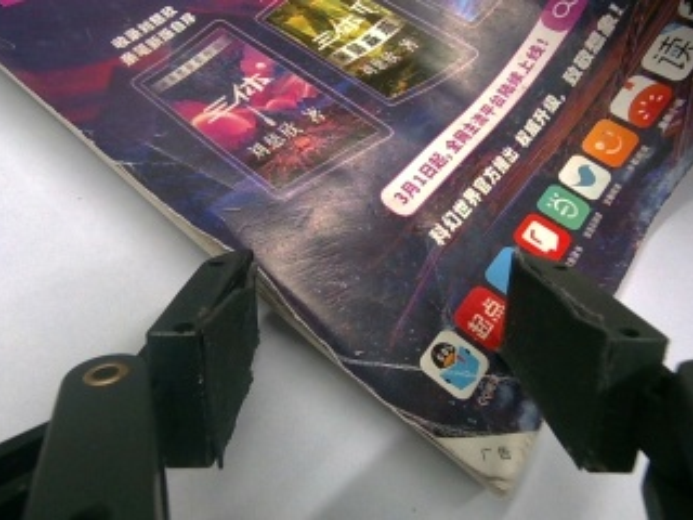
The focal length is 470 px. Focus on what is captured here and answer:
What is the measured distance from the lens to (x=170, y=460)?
6.5 cm

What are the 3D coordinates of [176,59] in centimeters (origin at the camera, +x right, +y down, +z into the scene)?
(-5.1, -6.0, 13.9)

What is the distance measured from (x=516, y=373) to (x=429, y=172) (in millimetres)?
60

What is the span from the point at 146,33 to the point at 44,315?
0.091 m

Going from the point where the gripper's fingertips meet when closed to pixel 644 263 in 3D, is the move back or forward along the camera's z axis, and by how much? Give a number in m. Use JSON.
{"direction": "forward", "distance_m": 0.019}

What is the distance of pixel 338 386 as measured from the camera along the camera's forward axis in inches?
4.09

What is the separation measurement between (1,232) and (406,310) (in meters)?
0.099

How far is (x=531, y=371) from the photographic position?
0.082 m

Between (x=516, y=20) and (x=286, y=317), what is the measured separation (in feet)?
0.421

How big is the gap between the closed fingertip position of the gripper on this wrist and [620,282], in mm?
59

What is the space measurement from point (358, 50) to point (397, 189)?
0.184 feet

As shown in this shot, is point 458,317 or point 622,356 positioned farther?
point 458,317

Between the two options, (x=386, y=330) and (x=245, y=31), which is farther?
(x=245, y=31)

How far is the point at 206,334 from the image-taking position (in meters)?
0.065

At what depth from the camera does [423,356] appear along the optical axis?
94 mm

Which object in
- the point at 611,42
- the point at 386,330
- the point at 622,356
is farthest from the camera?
the point at 611,42

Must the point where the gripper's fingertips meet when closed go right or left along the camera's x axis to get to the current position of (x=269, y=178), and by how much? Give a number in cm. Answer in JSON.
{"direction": "left", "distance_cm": 2.7}

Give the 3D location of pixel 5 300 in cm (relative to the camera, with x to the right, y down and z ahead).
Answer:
(-7.7, 0.9, 10.3)

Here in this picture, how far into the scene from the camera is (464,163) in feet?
0.429

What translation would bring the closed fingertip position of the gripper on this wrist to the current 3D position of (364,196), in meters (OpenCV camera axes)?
(-0.002, -0.024, 0.008)

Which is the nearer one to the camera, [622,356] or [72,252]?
[622,356]

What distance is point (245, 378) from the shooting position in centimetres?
8.8

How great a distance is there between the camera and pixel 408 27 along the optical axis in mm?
155

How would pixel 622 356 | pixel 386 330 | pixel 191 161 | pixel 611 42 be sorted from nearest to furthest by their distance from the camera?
pixel 622 356, pixel 386 330, pixel 191 161, pixel 611 42

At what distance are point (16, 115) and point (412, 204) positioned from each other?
113 millimetres

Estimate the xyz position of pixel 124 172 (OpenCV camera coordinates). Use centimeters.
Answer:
(-5.6, -2.2, 11.8)

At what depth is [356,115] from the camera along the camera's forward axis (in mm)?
136
